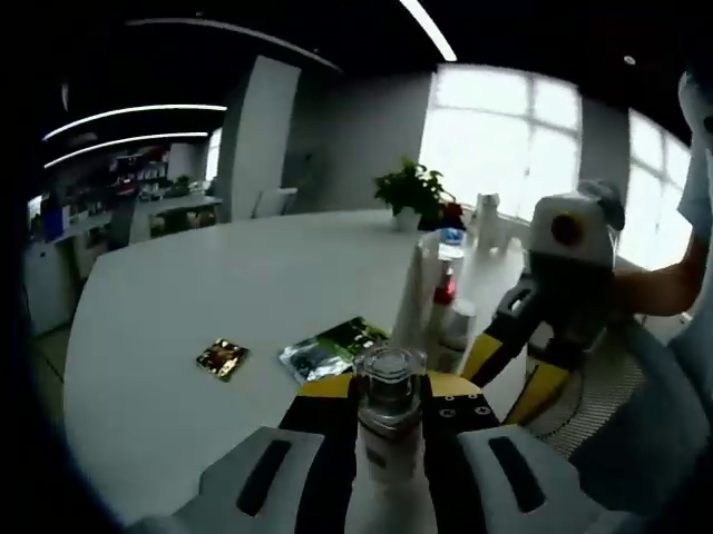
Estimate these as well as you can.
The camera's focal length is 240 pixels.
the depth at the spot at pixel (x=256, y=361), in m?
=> 0.254
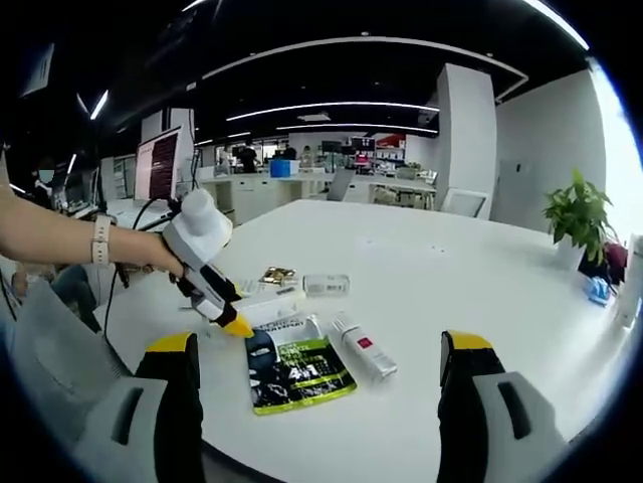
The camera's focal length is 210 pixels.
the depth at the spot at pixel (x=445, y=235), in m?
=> 0.671
